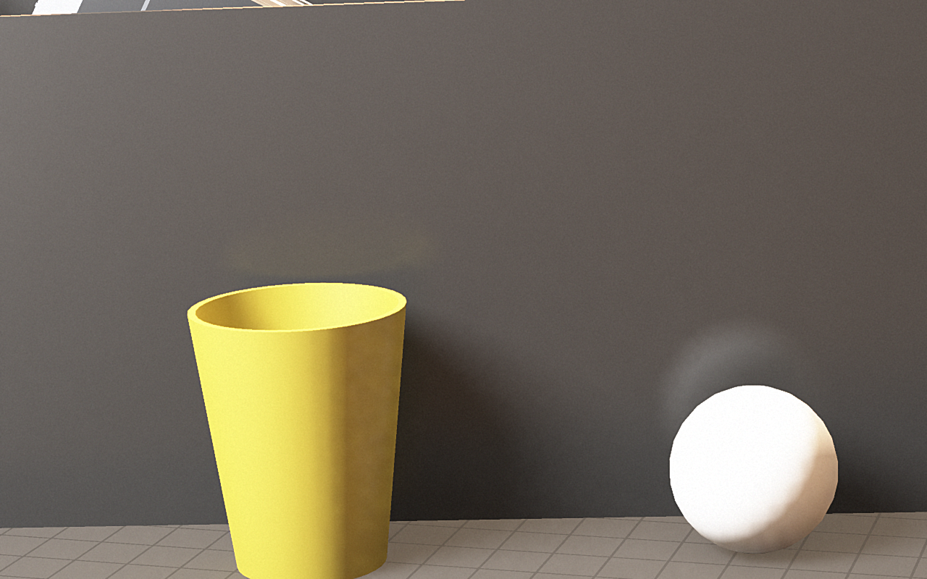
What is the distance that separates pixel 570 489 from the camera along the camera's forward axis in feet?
3.265

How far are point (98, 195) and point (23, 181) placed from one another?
0.032 meters

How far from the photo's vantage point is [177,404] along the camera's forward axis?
3.281 feet

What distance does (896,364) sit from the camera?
0.973m

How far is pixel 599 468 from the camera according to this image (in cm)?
99.2

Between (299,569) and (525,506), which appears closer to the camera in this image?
(299,569)

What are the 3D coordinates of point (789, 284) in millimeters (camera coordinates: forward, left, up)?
(969, -134, 2)

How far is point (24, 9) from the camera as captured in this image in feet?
4.494

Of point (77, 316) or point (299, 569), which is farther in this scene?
point (77, 316)

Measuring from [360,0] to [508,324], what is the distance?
42.1cm

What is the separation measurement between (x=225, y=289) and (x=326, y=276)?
43 mm

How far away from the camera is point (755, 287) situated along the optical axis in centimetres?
97.0

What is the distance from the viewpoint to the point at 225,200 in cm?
97.9

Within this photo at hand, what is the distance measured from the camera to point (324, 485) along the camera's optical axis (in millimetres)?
915

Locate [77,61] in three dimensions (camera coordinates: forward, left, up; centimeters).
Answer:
(97.1, 15.9, 9.4)

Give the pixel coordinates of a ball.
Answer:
[754, 470]

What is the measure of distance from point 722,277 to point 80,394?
0.276 metres
